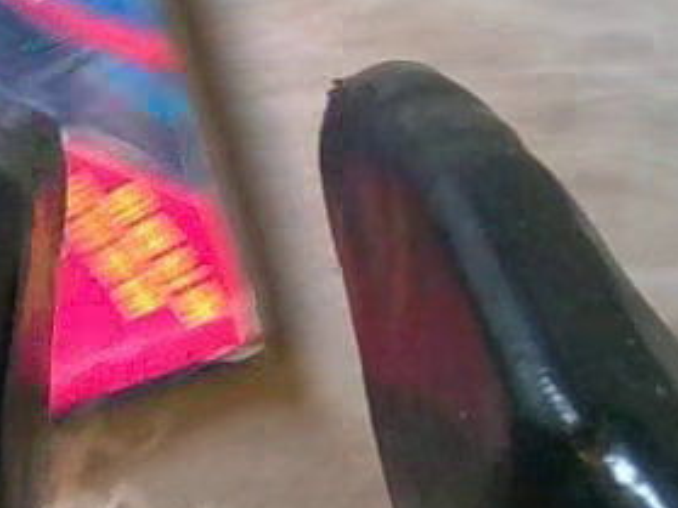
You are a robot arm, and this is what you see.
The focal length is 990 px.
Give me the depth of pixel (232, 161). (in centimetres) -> Approximately 17.0 cm.
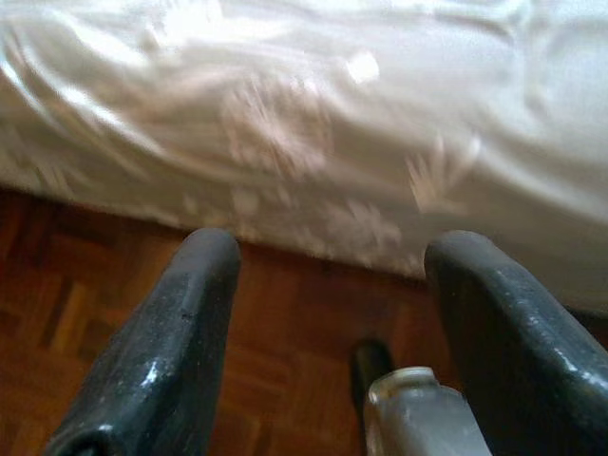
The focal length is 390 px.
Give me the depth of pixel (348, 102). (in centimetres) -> Approximately 27.6 cm.
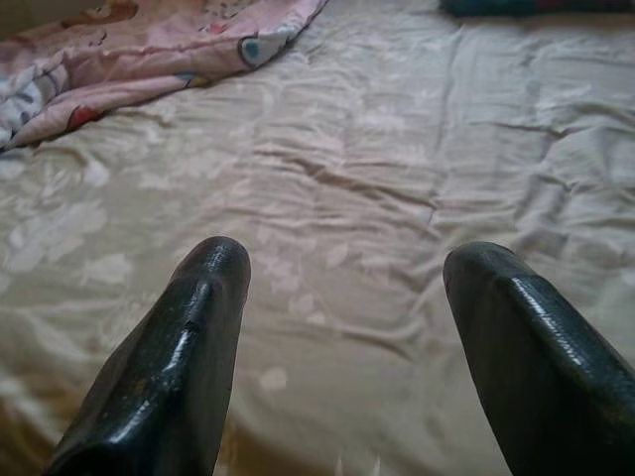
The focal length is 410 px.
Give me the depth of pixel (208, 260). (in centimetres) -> Approximately 8.7 cm.
